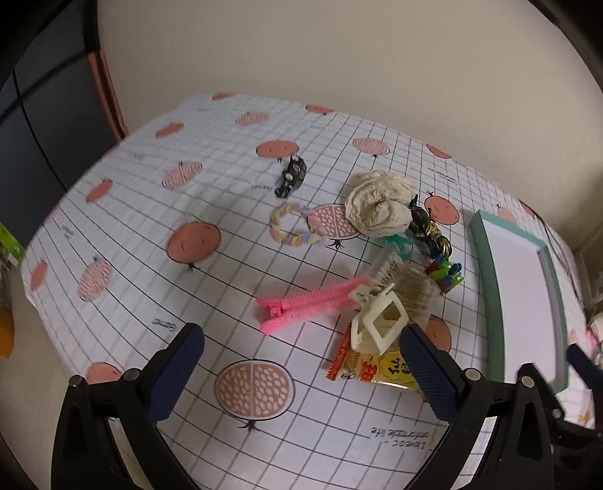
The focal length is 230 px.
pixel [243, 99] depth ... 496mm.
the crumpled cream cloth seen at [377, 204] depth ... 266mm.
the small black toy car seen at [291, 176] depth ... 284mm.
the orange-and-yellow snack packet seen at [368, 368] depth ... 171mm.
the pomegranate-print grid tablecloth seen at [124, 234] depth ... 259mm.
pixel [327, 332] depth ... 214mm.
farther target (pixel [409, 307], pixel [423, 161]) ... Pixel [423, 161].
